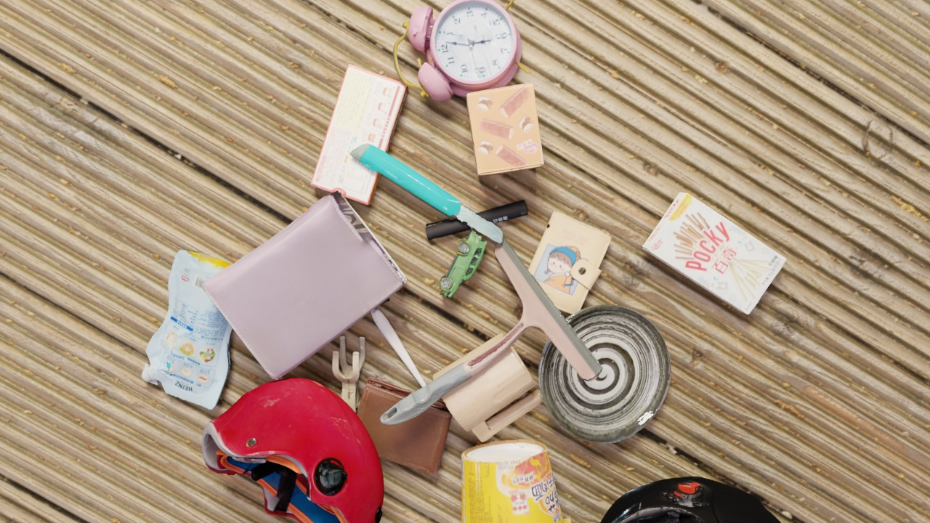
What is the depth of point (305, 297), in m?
0.758
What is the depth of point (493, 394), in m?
0.804
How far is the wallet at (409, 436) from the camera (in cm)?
86.3
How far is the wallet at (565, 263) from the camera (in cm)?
85.0
